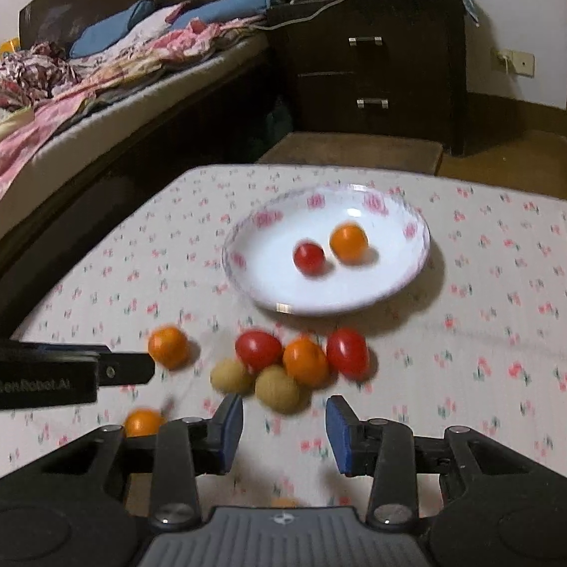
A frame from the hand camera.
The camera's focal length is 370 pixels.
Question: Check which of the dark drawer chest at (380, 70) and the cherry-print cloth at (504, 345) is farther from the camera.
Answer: The dark drawer chest.

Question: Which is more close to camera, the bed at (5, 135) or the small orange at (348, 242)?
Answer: The small orange.

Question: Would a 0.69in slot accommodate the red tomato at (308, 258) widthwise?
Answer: No.

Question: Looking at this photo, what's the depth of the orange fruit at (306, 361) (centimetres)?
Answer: 25.2cm.

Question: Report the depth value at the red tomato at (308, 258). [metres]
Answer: 0.323m.

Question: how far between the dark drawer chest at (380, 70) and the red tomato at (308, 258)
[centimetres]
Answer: 89.8cm.

